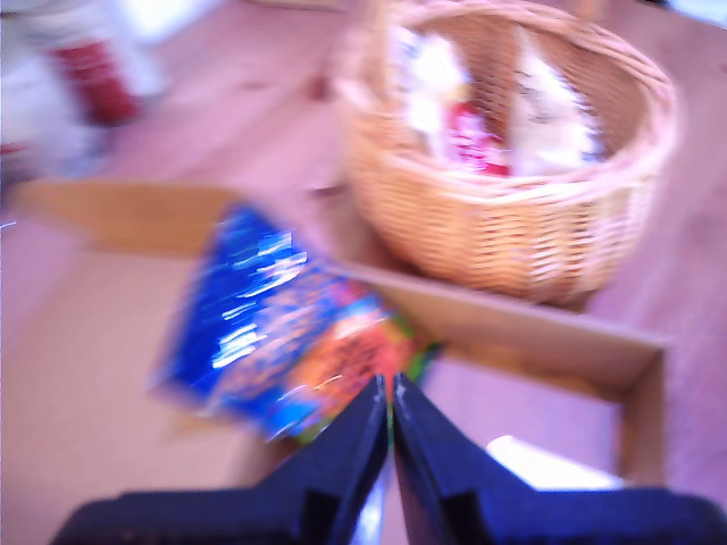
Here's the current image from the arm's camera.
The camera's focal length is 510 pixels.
- Which one is closer to the lens, point (658, 434) or point (72, 250), in this image?
= point (658, 434)
- Give me the direct distance from point (362, 425) to point (440, 318). [centimetres]
= 21.3
- how far apart point (25, 390) and point (591, 358)
[centimetres]
= 33.7
- Find the real distance, not the image one, between point (658, 434) and point (72, 250). [centimetres]
= 39.0
- distance camera point (25, 390)
[centimetres]
= 31.4
- Which one is more in the foreground, point (362, 425) or point (485, 287)?
= point (362, 425)
- is point (591, 358) further away than 63 cm from cam
Answer yes or no.
= No.
- Report the depth value at point (440, 318). [centimetres]
= 31.0
